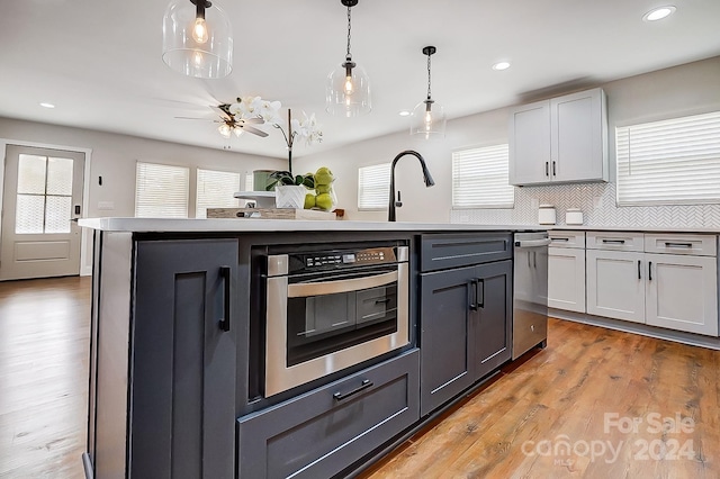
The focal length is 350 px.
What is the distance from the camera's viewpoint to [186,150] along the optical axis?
700 centimetres

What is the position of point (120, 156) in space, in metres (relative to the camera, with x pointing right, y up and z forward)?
(-4.26, 1.48, 6.28)

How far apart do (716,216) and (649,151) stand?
0.84m

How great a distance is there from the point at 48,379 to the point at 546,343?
3337 mm

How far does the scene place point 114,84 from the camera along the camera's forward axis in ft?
13.4

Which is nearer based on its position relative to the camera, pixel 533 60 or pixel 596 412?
pixel 596 412

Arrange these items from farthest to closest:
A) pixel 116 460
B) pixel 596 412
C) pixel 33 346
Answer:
pixel 33 346 → pixel 596 412 → pixel 116 460

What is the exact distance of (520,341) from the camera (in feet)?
7.49

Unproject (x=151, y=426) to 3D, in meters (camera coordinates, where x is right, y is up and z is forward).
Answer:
(-0.45, -0.40, 0.75)

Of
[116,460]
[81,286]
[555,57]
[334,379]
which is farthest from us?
[81,286]

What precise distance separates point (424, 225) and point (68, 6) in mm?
3198

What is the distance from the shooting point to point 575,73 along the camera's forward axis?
3645 millimetres

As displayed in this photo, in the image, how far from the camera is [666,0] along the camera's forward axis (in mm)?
2459

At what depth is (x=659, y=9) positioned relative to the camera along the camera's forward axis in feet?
8.41

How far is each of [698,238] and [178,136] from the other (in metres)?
7.23

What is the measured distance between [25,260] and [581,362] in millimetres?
7520

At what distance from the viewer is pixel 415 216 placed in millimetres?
5871

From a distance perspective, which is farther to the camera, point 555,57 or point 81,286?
point 81,286

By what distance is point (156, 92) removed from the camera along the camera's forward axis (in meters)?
4.28

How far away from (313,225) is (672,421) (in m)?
1.98

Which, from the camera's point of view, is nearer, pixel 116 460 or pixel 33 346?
pixel 116 460

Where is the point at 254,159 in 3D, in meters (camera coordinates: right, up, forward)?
(-2.39, 1.83, 8.01)

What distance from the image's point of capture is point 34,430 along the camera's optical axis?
60.4 inches
